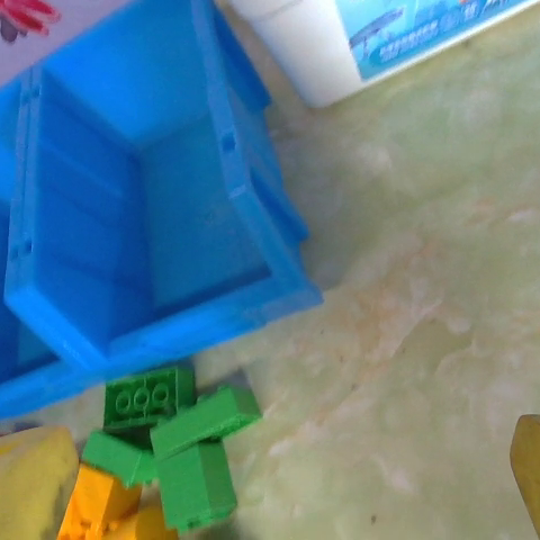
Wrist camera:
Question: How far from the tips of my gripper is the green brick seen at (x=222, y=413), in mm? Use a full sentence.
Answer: The green brick seen at (x=222, y=413) lies roughly 180 mm from the fingertips.

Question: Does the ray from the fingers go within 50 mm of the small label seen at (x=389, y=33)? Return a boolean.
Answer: False

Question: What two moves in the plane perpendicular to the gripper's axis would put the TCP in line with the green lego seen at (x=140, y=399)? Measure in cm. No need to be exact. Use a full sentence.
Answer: To line the gripper up with the green lego seen at (x=140, y=399) in its own frame, it should move 10 cm to the left and 14 cm down.

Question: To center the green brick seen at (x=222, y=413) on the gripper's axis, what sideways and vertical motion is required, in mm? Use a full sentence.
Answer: The sideways and vertical offset from the gripper's axis to the green brick seen at (x=222, y=413) is 39 mm to the left and 115 mm down.

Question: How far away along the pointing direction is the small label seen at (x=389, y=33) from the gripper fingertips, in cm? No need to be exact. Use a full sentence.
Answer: For the fingertips to be even with the small label seen at (x=389, y=33), the arm must advance 26 cm.

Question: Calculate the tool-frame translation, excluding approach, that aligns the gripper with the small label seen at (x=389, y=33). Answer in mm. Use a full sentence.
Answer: To line the gripper up with the small label seen at (x=389, y=33) in its own frame, it should move 69 mm to the right and 95 mm up.

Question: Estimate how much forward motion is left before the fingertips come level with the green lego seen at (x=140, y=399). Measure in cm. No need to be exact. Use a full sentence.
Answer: The approach depth from the fingertips to the green lego seen at (x=140, y=399) is about 17 cm.

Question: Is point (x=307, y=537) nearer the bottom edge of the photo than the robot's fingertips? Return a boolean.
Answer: True.

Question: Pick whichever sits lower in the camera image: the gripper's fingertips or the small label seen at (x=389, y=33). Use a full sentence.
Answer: The gripper's fingertips are lower in the camera image.

